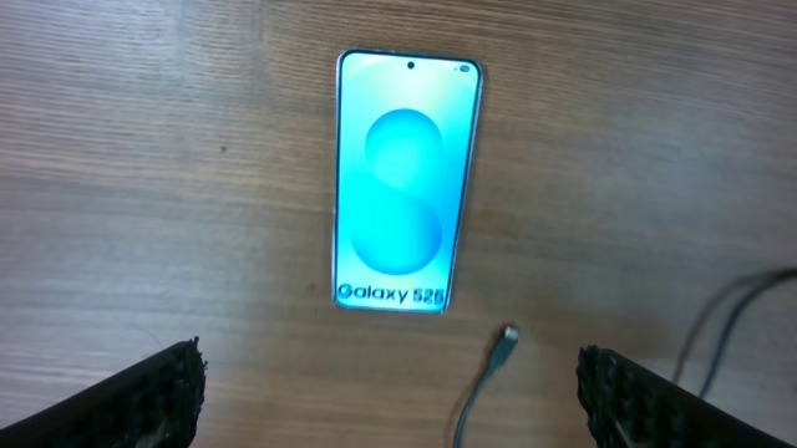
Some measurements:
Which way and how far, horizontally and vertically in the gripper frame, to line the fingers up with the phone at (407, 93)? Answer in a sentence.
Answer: Shift 0.2 in right and 1.7 in up.
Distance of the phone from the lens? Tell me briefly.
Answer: Approximately 7.8 in.
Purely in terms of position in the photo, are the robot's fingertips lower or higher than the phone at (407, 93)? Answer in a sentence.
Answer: The robot's fingertips are lower in the photo.
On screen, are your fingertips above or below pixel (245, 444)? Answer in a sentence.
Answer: In the picture, the fingertips are above pixel (245, 444).
